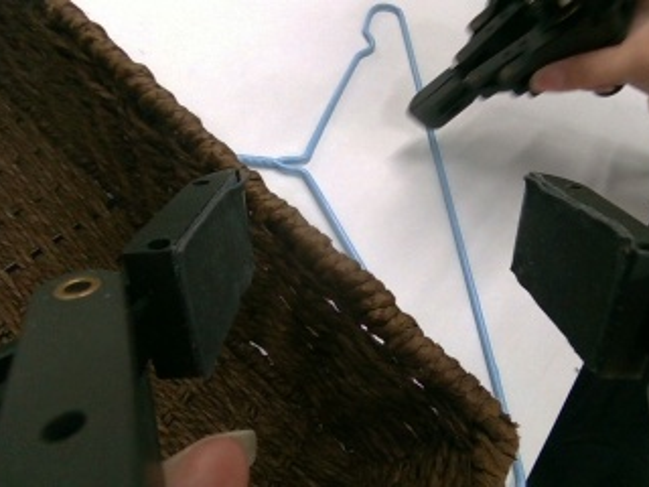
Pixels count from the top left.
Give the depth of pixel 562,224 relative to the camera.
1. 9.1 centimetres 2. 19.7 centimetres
1.

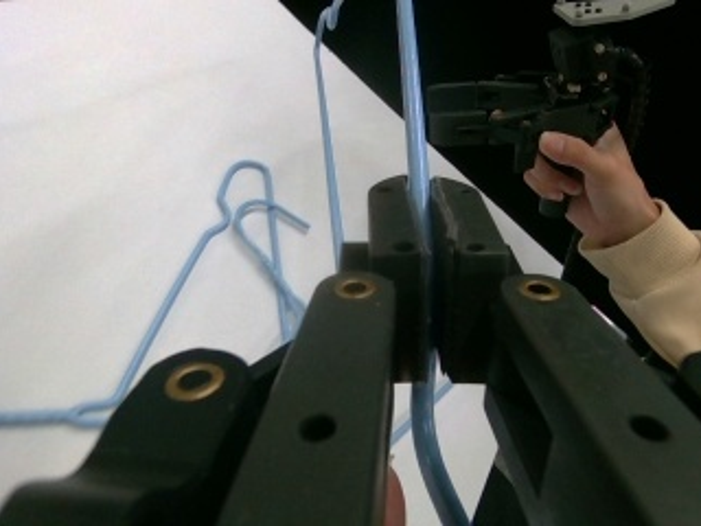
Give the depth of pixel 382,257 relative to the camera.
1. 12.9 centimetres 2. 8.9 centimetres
2.

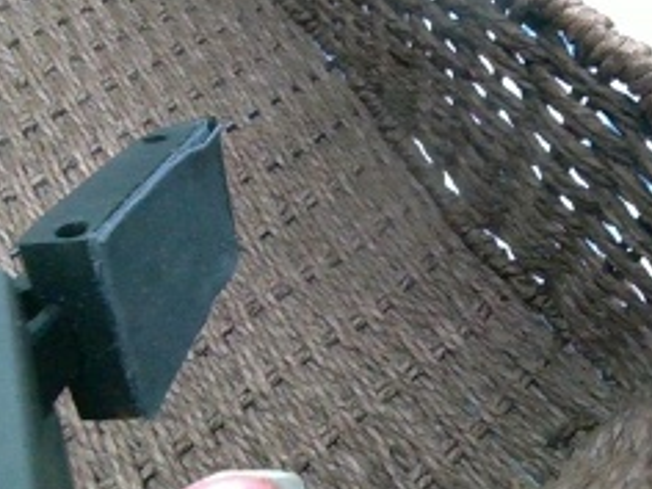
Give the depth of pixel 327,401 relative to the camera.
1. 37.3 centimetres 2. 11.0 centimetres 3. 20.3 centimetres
3.

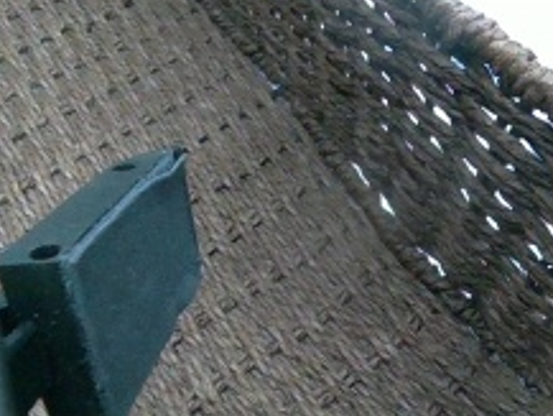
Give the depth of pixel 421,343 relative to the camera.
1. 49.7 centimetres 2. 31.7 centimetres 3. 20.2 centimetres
3.

